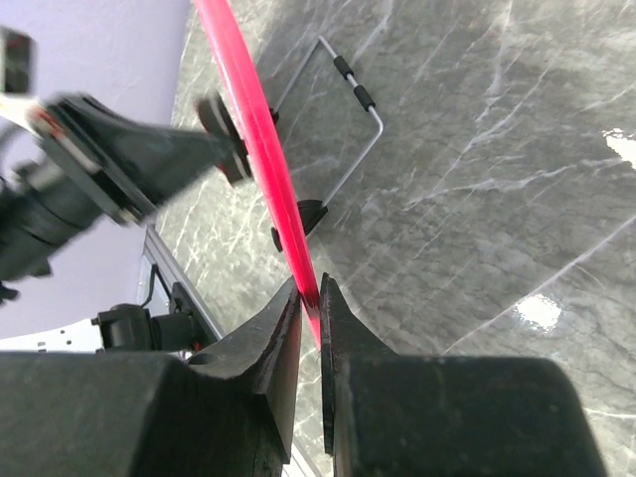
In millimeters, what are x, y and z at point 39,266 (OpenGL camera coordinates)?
(-226, -24, -305)

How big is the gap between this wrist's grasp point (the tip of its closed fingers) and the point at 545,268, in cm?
17.5

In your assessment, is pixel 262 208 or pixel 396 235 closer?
pixel 396 235

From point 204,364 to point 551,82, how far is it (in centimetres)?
26.6

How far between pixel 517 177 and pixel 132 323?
531 mm

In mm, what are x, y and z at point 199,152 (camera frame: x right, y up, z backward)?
(-94, 63, -291)

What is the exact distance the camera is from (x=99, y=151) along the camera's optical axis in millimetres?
268

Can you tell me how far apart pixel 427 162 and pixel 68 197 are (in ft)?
0.876

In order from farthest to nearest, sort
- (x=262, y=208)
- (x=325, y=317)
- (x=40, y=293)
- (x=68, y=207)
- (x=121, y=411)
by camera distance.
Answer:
(x=40, y=293) → (x=262, y=208) → (x=68, y=207) → (x=325, y=317) → (x=121, y=411)

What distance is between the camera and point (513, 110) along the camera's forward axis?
260mm

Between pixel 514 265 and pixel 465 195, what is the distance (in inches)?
2.41

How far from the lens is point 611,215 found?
0.220m

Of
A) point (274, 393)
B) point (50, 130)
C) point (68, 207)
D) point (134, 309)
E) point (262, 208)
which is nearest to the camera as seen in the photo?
point (274, 393)

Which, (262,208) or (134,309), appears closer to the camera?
(262,208)

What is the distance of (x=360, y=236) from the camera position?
0.367 meters

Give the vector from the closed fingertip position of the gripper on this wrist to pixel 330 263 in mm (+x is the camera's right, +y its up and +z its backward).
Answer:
(10, -9, -251)

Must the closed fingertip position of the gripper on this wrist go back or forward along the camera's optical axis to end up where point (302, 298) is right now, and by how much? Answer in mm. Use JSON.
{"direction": "back", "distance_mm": 22}

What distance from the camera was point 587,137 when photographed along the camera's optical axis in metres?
0.228

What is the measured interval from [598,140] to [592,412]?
16.0 centimetres

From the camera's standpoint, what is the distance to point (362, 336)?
0.088 meters

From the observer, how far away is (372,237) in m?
0.356

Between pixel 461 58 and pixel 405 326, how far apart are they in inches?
8.45

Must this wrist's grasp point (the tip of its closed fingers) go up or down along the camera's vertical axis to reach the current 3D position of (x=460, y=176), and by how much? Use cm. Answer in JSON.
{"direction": "up", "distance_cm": 6.3}

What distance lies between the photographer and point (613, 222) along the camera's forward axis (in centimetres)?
21.9

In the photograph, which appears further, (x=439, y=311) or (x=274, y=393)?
(x=439, y=311)

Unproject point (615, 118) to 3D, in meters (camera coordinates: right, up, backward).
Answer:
(0.164, 0.067, -0.218)

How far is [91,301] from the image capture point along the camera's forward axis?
2.749ft
